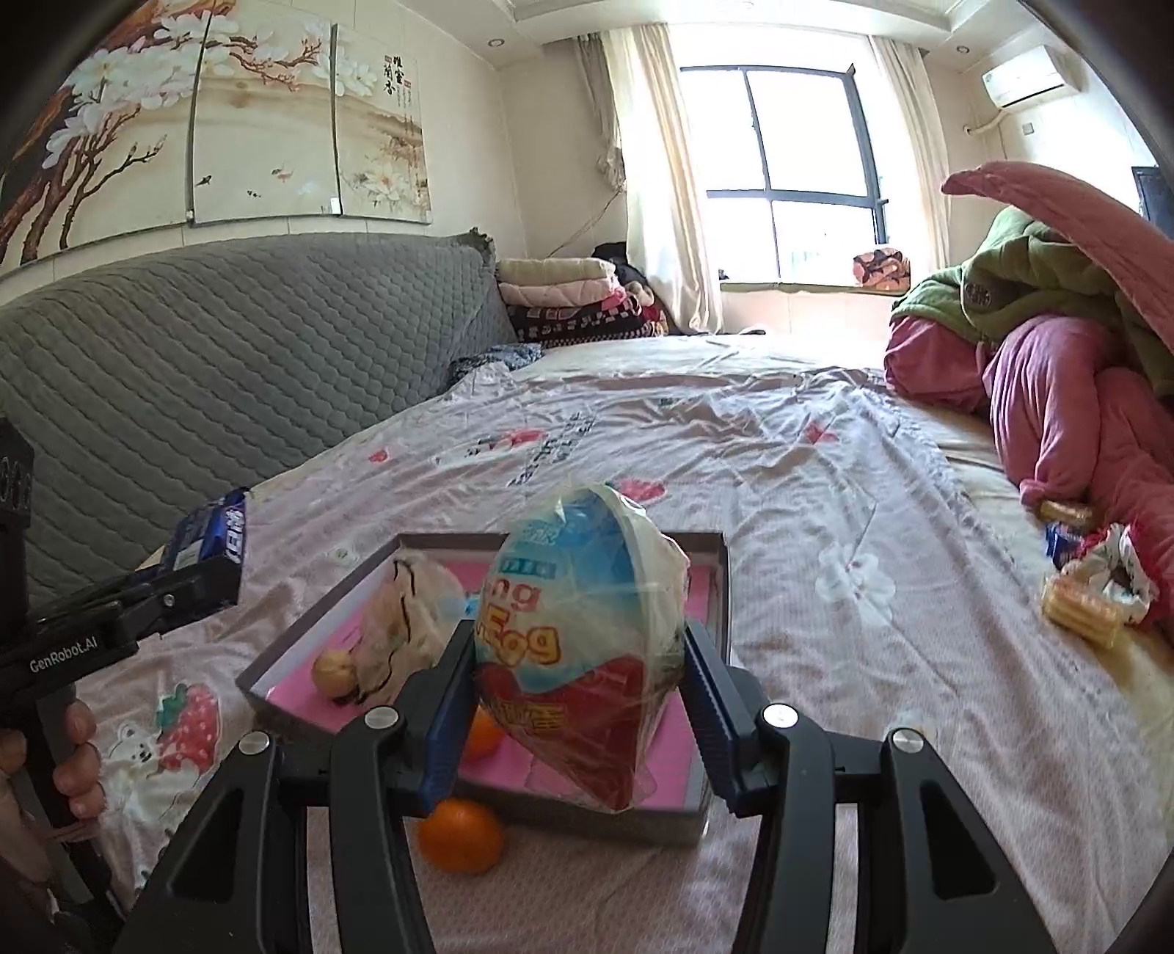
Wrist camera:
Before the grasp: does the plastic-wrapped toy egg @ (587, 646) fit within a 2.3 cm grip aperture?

no

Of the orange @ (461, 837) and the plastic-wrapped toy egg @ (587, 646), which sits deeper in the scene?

the orange

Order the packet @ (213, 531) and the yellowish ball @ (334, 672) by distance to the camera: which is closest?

the packet

